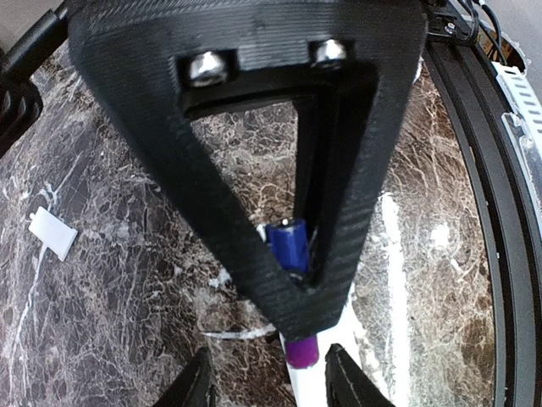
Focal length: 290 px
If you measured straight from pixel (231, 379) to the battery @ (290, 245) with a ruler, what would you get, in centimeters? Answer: 12.0 cm
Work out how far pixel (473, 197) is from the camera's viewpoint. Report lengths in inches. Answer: 6.5 in
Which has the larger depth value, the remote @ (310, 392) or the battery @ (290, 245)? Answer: the remote
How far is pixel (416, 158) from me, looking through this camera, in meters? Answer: 0.180 m
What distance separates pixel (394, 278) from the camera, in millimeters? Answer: 154 mm
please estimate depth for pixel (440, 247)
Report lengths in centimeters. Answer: 15.6 cm
